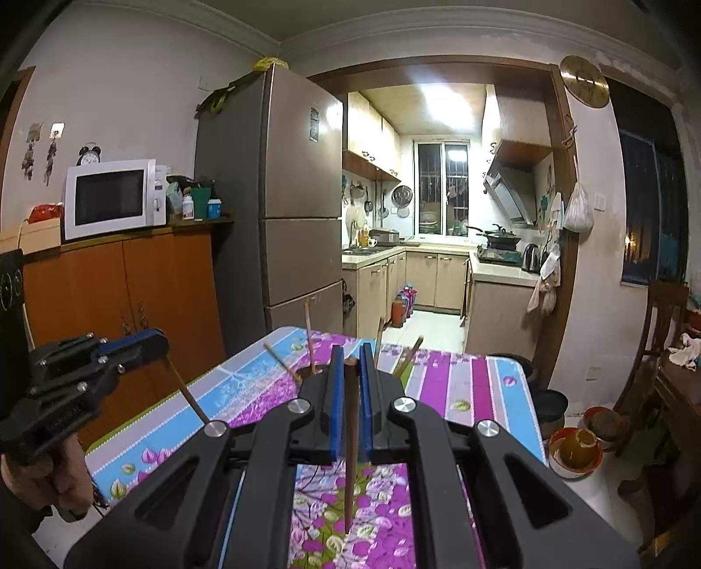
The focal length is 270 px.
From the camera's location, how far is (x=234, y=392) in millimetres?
541

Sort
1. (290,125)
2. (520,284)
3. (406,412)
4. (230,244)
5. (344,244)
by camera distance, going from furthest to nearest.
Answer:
(344,244)
(520,284)
(230,244)
(290,125)
(406,412)

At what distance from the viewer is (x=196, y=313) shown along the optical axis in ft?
3.23

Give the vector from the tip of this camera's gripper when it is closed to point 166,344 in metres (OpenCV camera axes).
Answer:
(-0.123, 0.000, 0.014)

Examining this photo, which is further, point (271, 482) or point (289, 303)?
point (289, 303)

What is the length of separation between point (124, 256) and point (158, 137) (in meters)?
0.73

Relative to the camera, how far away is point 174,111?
3.114 feet

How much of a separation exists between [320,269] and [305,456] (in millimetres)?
1264

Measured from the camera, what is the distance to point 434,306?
10.574 ft

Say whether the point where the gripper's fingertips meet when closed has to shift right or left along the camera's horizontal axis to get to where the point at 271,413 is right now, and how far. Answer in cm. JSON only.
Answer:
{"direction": "left", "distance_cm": 2.5}

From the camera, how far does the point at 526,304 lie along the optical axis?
1.45 meters

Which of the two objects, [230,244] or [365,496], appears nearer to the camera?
[365,496]

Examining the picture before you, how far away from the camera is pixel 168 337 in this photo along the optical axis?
0.86 metres

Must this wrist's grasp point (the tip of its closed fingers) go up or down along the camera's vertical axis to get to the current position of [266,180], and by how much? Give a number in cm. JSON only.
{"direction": "up", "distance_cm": 44.9}

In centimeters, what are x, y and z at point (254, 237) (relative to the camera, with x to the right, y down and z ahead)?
(-38.9, -21.0, 101.1)

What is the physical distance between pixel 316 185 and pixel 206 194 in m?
0.51

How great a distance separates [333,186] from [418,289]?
7.207ft

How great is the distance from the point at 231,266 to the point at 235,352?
1.431 feet

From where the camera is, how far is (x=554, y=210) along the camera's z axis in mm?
1152

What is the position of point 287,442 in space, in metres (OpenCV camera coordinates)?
(-0.018, 0.042, 0.064)

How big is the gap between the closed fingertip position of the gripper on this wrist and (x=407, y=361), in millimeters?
583

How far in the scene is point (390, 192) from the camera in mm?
3479

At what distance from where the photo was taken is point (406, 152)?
329.5 centimetres

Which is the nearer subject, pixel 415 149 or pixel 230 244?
pixel 230 244

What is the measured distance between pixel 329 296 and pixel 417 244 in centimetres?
220.7

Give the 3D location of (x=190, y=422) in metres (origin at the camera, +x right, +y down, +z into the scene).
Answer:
(-0.323, 0.267, 0.420)

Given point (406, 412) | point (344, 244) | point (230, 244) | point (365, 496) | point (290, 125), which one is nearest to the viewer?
point (406, 412)
